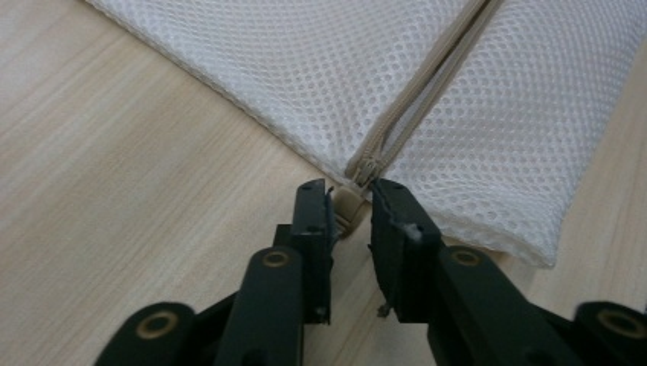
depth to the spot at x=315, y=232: 7.7 centimeters.
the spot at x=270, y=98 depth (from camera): 14.6 centimeters.
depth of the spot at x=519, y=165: 14.0 centimeters.
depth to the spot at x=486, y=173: 13.2 centimeters.
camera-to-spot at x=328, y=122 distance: 14.0 centimeters.
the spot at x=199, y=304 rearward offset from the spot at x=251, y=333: 6.9 centimeters.
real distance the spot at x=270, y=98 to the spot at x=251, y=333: 11.2 centimeters.
